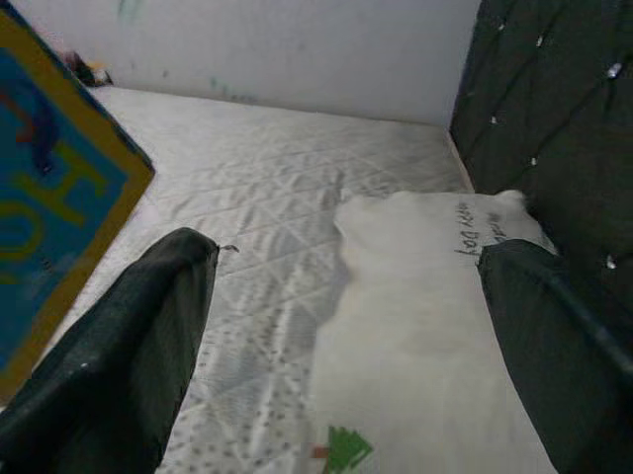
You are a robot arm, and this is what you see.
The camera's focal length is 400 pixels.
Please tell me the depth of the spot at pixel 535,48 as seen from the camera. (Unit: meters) It's roughly 0.753 meters from the lens.
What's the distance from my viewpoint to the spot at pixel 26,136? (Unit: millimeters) I'd say 205 millimeters.
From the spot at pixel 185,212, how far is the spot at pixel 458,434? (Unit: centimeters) Approximately 67.0 centimeters.
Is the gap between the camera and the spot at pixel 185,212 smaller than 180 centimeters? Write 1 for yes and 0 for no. 1
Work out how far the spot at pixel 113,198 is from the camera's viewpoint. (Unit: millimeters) Depth: 256 millimeters.
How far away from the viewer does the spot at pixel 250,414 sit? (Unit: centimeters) 48.4 centimeters or so.
